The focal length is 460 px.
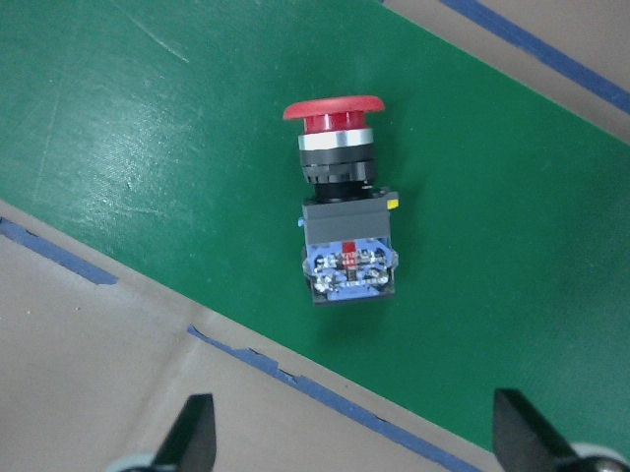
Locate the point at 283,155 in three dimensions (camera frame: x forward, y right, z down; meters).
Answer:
(0.197, -0.014, -0.035)

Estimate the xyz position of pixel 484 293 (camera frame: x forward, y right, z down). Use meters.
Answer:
(0.204, 0.075, 0.026)

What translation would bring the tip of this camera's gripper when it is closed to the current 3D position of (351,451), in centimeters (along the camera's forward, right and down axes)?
(13.4, 1.1, 8.1)

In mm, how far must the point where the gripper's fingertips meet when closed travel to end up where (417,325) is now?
59

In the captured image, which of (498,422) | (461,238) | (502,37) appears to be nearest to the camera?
(498,422)

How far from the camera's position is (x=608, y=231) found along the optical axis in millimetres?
199

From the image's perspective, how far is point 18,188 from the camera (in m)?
0.200

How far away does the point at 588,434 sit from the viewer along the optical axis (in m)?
0.211

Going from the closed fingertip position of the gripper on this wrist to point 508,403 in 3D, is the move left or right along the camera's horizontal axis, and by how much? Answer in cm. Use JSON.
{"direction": "right", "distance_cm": 4.4}

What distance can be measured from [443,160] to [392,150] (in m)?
0.022

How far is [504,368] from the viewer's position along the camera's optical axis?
0.208 m

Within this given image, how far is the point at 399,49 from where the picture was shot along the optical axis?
0.190 metres

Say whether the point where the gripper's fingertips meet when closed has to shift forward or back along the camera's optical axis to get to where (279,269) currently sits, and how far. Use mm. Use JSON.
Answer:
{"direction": "forward", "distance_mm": 43}

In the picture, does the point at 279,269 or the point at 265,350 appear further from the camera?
the point at 265,350

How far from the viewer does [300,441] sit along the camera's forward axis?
293mm

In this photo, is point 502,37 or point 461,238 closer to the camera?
point 461,238

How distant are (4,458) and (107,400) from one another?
0.279ft

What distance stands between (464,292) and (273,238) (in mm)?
88

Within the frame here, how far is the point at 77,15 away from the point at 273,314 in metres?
0.151

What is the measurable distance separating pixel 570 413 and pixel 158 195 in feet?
0.693

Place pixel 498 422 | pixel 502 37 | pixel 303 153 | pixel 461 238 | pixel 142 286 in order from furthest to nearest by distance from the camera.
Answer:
pixel 142 286, pixel 502 37, pixel 461 238, pixel 303 153, pixel 498 422

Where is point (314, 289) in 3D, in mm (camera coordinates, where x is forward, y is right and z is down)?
(181, -1, 21)

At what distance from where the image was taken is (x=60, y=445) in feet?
0.976

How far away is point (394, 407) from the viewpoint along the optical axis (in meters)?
0.289

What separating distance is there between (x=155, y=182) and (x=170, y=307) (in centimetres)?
10.9

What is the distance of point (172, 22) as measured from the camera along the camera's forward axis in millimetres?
190
